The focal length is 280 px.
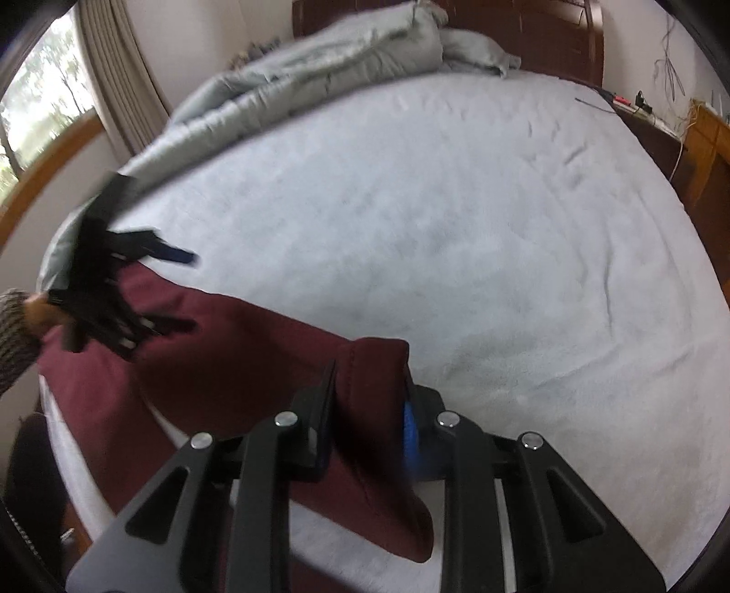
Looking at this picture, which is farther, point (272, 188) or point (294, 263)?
point (272, 188)

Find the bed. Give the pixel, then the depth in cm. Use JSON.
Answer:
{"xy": [456, 237], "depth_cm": 25.5}

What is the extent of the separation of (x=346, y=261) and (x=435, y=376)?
0.142m

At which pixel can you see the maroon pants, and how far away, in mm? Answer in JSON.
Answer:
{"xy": [219, 346], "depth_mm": 204}

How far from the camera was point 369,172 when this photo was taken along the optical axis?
1.232ft

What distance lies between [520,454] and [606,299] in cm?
20.3

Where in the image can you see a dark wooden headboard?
[524,32]

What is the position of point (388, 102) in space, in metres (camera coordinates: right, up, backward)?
(0.053, 0.495, -0.575)

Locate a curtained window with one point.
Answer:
(41, 100)

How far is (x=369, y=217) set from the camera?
1.005 ft

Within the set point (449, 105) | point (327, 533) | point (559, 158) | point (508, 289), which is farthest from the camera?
point (449, 105)

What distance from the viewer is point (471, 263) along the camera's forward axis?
0.231 m

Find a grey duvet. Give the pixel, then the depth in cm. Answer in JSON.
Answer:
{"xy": [319, 73], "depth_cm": 60.4}

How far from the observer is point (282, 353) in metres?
0.204

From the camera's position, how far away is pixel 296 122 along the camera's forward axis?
61.8 centimetres

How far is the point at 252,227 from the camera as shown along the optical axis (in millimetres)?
356

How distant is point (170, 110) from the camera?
908 millimetres

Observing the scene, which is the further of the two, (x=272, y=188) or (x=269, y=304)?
(x=272, y=188)

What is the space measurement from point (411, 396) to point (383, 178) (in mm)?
329

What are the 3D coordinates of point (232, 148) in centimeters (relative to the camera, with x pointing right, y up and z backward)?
(-36.2, 41.1, -61.4)

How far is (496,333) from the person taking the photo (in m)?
0.187
